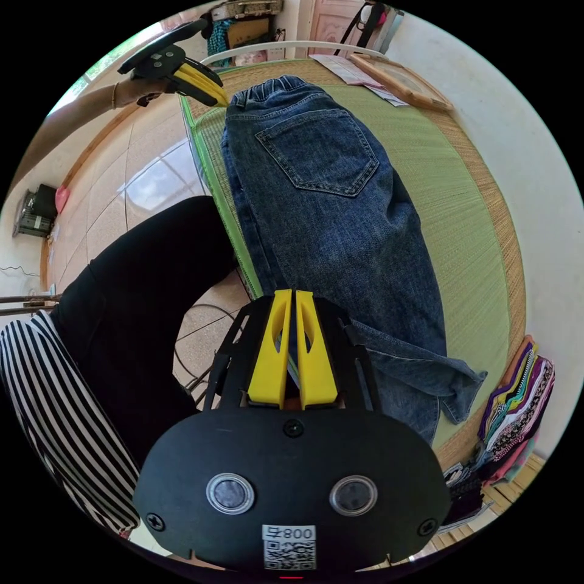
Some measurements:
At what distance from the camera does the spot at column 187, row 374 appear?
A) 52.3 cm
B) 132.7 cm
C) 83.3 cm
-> C
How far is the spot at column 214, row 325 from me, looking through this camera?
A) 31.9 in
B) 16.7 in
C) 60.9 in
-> A
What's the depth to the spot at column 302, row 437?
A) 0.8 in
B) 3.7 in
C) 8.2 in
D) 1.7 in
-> D
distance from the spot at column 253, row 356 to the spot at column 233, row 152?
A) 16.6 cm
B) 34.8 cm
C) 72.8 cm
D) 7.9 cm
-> B
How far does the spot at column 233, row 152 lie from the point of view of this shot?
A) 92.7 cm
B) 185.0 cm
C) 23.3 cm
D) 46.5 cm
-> C
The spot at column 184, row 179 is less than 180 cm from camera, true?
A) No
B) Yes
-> B
